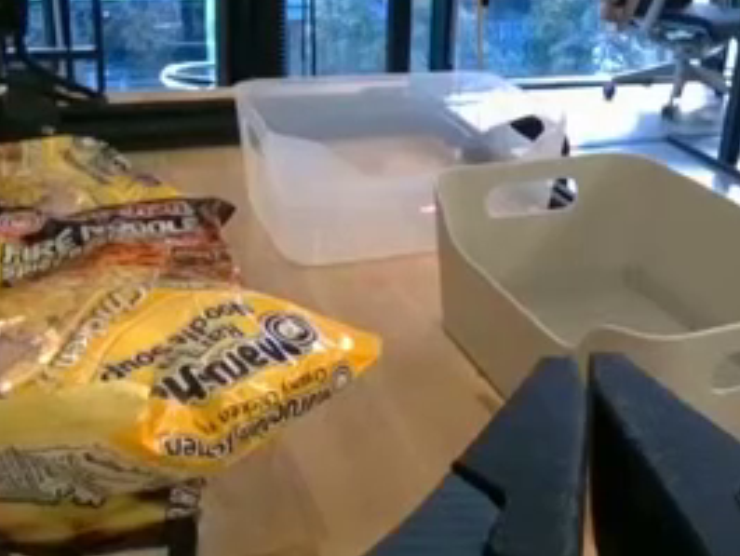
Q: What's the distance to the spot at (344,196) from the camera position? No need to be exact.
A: 52 centimeters.
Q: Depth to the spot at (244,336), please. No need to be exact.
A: 34 centimeters.
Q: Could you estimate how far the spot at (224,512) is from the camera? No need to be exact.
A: 36 centimeters.
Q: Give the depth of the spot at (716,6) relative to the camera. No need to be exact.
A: 399 centimeters.
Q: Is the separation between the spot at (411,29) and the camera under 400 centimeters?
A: Yes.
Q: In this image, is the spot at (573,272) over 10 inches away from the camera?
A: Yes.
